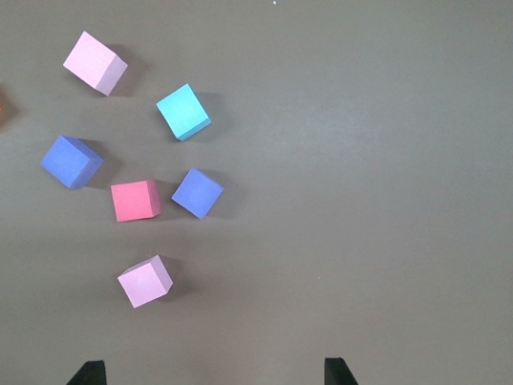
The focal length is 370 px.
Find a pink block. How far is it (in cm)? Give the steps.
Position in the image: (90, 59)
Opposite edges: (83, 80), (106, 48)
Apparent span = √((106 - 83)² + (80 - 48)²) = 39 px
Real span ≈ 6.1 cm
Distance from the camera = focal length × real span / apparent span = 370 × 6.1 / 39 = 57.9 cm
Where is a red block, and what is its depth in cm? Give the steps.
Position in the image: (135, 200)
Opposite edges: (133, 183), (138, 219)
Apparent span = √((138 - 133)² + (219 - 183)²) = 36 px
Real span ≈ 5.8 cm
Distance from the camera = focal length × real span / apparent span = 370 × 5.8 / 36 = 59.6 cm
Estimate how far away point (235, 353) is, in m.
0.690
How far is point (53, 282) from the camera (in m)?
0.677
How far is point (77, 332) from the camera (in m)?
0.691
